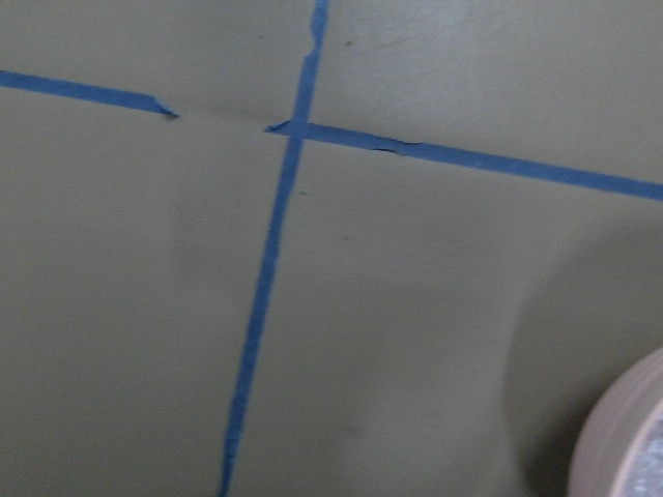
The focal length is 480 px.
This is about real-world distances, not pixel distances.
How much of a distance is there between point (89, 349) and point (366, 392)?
169mm

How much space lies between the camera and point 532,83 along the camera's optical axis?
0.962ft

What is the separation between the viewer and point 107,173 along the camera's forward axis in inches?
11.54

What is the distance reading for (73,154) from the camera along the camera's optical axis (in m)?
0.294

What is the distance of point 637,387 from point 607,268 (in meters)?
0.097

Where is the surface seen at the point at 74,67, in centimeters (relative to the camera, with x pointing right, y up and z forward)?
(-16.0, 11.1, 29.6)

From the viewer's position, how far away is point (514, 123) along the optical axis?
0.293m

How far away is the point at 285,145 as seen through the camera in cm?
29.3

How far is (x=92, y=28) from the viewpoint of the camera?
0.973ft

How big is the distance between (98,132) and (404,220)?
0.195 metres

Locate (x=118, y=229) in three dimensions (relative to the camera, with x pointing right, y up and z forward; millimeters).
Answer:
(-131, 11, 292)

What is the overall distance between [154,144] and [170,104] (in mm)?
27

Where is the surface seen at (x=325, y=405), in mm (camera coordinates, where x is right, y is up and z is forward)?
(-4, -95, 288)

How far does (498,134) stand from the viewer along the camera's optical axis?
293mm

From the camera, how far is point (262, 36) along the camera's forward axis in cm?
29.5

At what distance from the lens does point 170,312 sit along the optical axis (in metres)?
0.290

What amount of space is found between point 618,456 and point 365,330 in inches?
5.54

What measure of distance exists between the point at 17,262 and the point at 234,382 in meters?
0.152
